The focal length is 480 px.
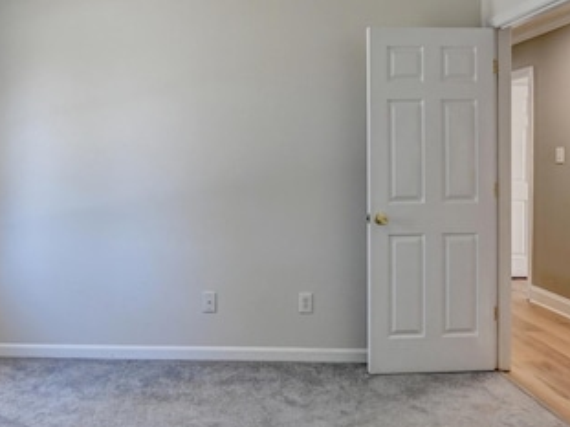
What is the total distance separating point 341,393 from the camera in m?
2.72

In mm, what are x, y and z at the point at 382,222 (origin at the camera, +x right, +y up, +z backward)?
(534, -39, -2855)

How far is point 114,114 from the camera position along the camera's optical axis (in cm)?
284

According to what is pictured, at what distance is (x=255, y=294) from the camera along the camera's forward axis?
3060 millimetres

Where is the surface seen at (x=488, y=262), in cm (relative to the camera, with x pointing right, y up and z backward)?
(115, -27, -298)

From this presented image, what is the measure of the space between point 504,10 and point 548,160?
1936 mm

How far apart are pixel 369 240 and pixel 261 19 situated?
1485mm

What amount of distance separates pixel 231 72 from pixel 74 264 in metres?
1.55

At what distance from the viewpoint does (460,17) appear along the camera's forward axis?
9.99ft

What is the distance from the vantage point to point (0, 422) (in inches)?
88.0

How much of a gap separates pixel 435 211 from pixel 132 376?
1980mm

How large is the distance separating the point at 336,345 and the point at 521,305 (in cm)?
219

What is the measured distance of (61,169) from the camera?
2.85 m

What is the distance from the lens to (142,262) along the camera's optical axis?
117 inches

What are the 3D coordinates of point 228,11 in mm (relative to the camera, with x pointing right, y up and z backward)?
(-357, 1248, -2852)

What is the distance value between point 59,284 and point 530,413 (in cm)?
266

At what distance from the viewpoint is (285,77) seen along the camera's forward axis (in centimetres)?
294

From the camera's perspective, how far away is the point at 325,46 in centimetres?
294
